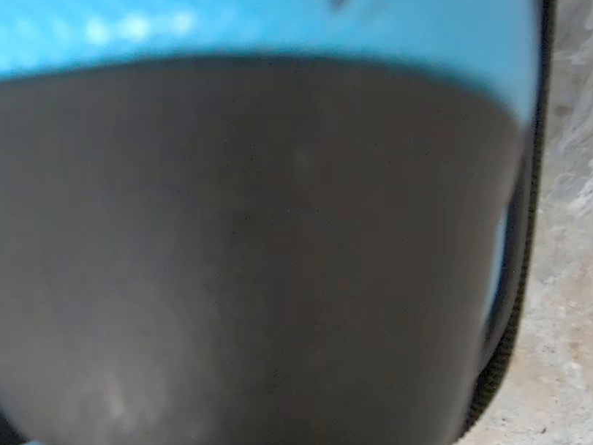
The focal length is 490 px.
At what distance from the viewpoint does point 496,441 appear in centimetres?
23.4

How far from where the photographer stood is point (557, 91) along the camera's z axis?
0.751ft

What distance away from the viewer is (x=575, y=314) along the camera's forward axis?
22.6 cm

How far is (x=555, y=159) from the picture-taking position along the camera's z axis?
0.751ft

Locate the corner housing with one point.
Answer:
(126, 257)

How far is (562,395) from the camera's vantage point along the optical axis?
0.746 feet

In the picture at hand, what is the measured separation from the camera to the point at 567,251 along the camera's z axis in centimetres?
22.7
